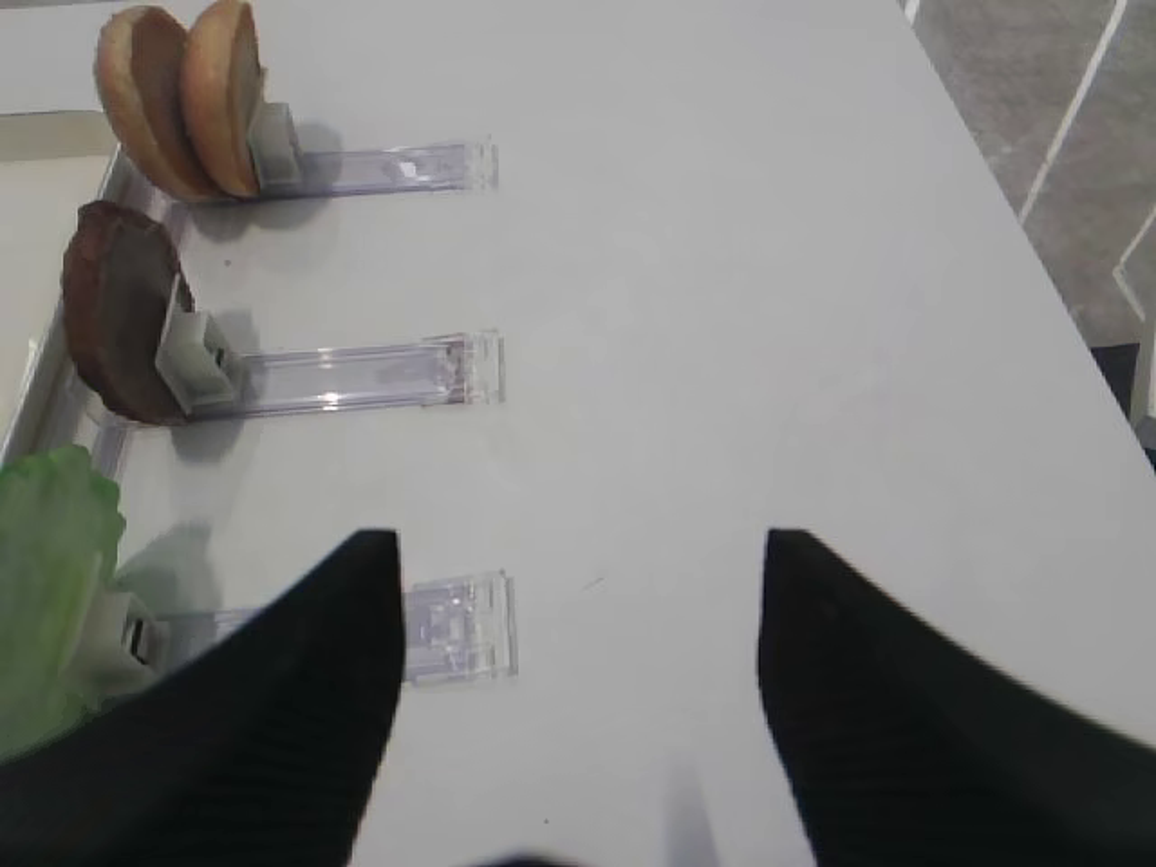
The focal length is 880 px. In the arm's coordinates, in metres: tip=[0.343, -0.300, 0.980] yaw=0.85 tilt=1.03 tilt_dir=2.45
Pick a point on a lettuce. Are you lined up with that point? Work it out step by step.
Lettuce: at (53, 560)
Where the gripper would land if lowered vertically: below the image
Gap right in the image ~ -0.173 m
Gap up in the image ~ 0.079 m
Image right, in the arm's axes = (cos(yaw), sin(yaw)) = (cos(0.85), sin(0.85)) = (0.660, 0.751)
Image up, in the arm's axes = (-sin(yaw), cos(yaw)) = (-0.751, 0.660)
Move = gap right * image right + gap up * image up = -0.173 * (0.660, 0.751) + 0.079 * (-0.751, 0.660) = (-0.174, -0.078) m
New position = tip + move = (0.343, -0.300) + (-0.174, -0.078) = (0.169, -0.378) m
Distance to move = sqrt((-0.174)**2 + (-0.078)**2) = 0.191 m
Lined up (within 0.02 m)? 0.191 >= 0.02, so no
